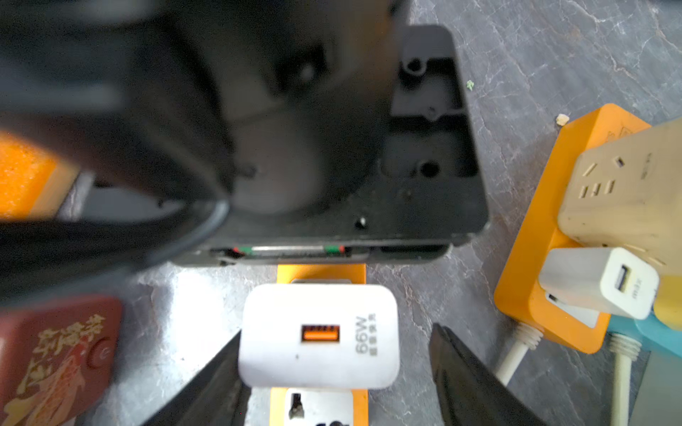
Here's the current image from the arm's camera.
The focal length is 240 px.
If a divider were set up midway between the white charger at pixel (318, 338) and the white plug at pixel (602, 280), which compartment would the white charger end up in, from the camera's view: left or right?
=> left
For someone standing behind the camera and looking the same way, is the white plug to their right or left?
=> right
